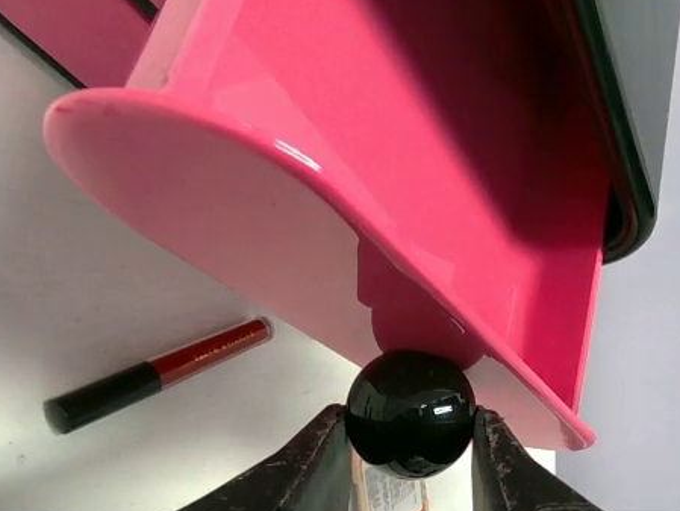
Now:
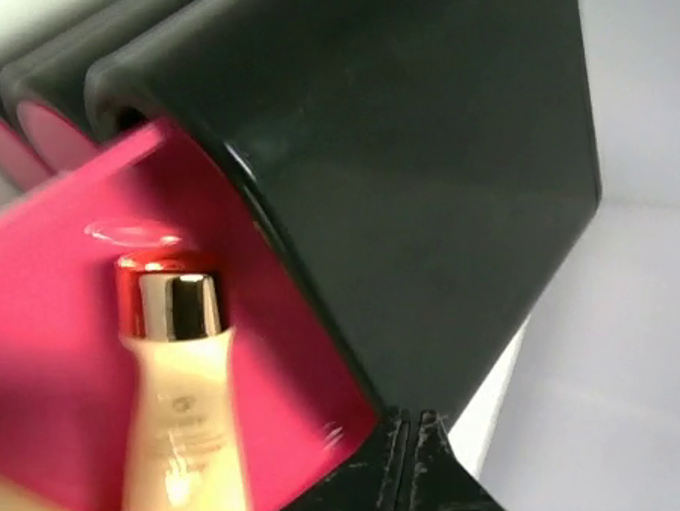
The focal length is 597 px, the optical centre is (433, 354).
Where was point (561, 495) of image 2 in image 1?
[640, 316]
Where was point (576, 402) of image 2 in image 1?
hidden
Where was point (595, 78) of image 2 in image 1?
out of view
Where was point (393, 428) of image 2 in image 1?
on the gripper
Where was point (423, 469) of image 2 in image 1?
on the gripper
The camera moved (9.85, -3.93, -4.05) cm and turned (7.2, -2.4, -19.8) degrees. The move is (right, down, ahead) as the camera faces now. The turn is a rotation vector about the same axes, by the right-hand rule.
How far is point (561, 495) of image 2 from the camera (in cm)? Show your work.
In image 1: (640, 316)
Lens distortion: small
Corrected for the turn = (640, 316) rotated by (-7.2, 2.4, 19.8) degrees = (657, 468)
Disparity in x = 657 − 561 = 96 px
Pixels from centre = 657 − 433 = 224 px
Depth = (focal length × move right − pixels from centre × move ahead) / disparity = (597 × 9.85 − 224 × (-4.05)) / 96 = (5880.45 − (-907.2)) / 96 = 6787.65 / 96 = 70.7 cm
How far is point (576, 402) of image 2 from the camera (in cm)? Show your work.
In image 1: hidden, so can't triangulate
Depth by eye ≈ 71.2 cm
